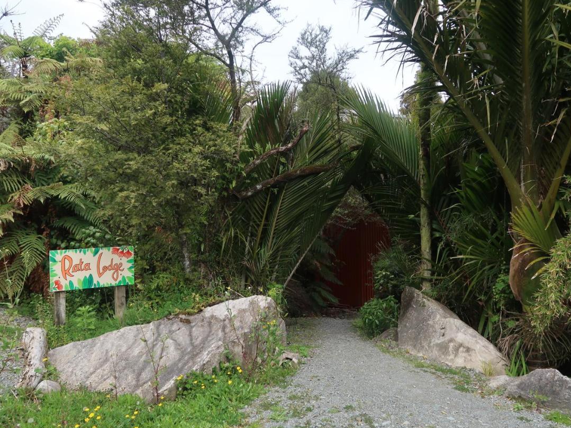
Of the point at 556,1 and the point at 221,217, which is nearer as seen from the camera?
the point at 556,1

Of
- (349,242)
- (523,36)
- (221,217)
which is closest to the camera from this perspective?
(523,36)

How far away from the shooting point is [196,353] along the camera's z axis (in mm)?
3788

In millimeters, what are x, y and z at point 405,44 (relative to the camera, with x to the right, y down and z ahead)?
(1143, -1616, 4040)

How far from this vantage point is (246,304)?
4.16 meters

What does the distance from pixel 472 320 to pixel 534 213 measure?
6.11ft

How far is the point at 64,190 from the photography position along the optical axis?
5.68 metres

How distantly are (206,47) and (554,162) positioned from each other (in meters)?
4.56

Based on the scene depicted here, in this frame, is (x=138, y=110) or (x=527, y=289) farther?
(x=138, y=110)

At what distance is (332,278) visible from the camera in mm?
8077

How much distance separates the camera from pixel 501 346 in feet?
13.6

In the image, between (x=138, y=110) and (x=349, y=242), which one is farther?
(x=349, y=242)

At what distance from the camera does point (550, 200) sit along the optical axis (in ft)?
11.8

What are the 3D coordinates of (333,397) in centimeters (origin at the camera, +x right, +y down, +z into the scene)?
(38, 144, 333)

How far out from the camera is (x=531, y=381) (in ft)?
10.8

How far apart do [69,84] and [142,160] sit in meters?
2.69

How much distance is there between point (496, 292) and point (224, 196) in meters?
3.30

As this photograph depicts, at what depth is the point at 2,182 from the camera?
593 centimetres

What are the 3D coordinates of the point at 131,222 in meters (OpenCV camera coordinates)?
(-1.68, 0.10, 4.76)

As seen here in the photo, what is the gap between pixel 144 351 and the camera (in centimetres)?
384

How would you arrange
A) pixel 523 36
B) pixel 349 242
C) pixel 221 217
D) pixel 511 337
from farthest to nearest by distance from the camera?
1. pixel 349 242
2. pixel 221 217
3. pixel 511 337
4. pixel 523 36

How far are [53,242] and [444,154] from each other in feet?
17.5

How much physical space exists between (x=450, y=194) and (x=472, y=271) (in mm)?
1021
